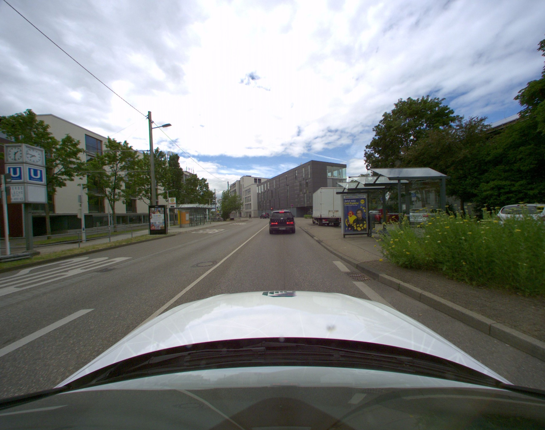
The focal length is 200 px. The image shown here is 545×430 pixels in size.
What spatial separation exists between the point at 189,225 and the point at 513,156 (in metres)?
27.9

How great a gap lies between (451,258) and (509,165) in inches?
551

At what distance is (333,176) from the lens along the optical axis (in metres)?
50.2

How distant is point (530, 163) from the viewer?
11.1 m

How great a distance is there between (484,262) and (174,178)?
38.3 metres

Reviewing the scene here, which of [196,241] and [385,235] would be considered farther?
[196,241]

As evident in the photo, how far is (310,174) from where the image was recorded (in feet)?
156

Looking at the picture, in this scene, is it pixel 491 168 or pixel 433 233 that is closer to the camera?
pixel 433 233

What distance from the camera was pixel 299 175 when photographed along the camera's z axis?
52096 mm

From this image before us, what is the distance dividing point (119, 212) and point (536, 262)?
135ft

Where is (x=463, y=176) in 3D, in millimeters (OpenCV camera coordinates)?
(13343, -2613, 14571)

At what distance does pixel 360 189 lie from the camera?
8.99 meters

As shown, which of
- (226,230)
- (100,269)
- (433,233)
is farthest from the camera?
(226,230)

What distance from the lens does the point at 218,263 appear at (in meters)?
6.42

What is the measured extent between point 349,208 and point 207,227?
58.0 feet

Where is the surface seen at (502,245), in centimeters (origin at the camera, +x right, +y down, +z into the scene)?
(381, 53, 343)

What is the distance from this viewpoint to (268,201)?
239ft

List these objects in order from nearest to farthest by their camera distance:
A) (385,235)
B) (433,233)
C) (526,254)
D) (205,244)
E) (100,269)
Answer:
(526,254) < (433,233) < (385,235) < (100,269) < (205,244)

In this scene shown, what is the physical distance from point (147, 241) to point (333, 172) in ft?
148

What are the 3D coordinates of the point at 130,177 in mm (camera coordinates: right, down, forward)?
(-17537, -4303, 24440)

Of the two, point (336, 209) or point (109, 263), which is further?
point (336, 209)

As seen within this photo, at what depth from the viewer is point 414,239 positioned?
5.33m

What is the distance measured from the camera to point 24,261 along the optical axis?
7182 mm
